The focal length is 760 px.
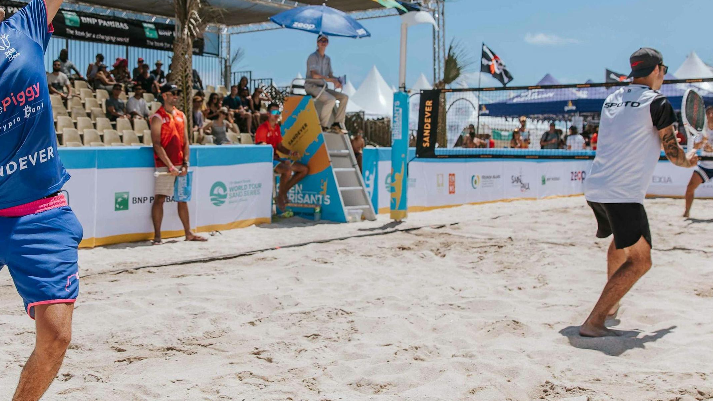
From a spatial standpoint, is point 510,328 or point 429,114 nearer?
point 510,328

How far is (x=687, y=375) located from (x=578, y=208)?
26.9ft

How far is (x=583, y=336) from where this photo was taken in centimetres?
441

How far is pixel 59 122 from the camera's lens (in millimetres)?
12194

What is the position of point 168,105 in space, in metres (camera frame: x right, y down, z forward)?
(-2.06, -1.03, 8.15)

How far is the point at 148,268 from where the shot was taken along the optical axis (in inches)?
245

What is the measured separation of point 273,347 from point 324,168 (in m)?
6.17

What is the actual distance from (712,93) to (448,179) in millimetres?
10474

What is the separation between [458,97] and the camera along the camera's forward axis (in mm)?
17725

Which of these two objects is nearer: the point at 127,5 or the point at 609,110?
the point at 609,110

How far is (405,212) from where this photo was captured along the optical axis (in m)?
9.99

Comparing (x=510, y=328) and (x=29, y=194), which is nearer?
(x=29, y=194)

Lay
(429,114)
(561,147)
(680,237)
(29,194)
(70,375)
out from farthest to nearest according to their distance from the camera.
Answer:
(561,147) → (429,114) → (680,237) → (70,375) → (29,194)

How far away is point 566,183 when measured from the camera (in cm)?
1553

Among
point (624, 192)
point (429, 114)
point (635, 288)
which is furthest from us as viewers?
point (429, 114)

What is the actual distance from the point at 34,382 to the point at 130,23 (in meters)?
16.4

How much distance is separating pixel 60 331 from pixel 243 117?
45.4 ft

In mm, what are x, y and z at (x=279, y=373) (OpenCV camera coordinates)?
(-373, 813, 3652)

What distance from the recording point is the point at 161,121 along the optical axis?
7.88 m

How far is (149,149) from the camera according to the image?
812 centimetres

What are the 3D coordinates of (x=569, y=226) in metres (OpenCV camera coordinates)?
(2.47, 0.28, 9.33)

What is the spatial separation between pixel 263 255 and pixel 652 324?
341 cm

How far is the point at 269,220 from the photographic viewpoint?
388 inches
